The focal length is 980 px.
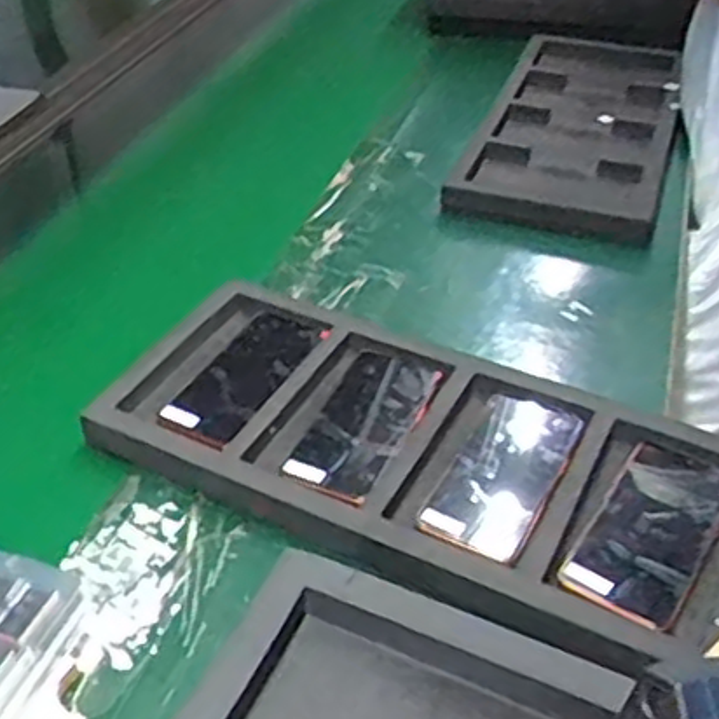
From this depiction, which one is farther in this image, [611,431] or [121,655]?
[611,431]

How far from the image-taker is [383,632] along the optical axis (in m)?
0.476

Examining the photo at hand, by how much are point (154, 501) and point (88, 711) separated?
17.2cm

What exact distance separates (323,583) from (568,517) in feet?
0.914

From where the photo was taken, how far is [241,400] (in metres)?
0.800

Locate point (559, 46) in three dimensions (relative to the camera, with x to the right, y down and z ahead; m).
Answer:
(0.290, -0.455, 1.415)

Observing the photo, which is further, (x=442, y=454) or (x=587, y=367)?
(x=587, y=367)

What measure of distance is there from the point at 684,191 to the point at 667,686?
908mm

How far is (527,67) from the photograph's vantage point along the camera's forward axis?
1.383 meters

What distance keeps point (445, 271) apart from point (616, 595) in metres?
0.436

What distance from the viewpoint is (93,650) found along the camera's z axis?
630mm

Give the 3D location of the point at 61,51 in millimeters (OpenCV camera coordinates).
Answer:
(-733, -759, 2350)

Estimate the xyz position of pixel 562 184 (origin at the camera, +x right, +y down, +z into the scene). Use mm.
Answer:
(229, -198, 1103)

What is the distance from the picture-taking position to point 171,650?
638 millimetres

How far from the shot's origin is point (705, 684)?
1.068ft

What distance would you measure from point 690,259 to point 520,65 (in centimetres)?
41.8

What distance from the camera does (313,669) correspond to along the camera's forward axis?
469 mm

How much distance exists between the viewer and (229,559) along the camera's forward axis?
0.696 m

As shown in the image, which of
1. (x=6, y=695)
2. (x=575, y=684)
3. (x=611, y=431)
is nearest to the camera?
(x=575, y=684)

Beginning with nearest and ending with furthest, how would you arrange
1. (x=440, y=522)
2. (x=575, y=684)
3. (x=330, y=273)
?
1. (x=575, y=684)
2. (x=440, y=522)
3. (x=330, y=273)

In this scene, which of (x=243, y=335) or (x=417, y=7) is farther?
(x=417, y=7)

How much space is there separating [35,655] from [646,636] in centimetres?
37.3

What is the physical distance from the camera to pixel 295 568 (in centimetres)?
48.7
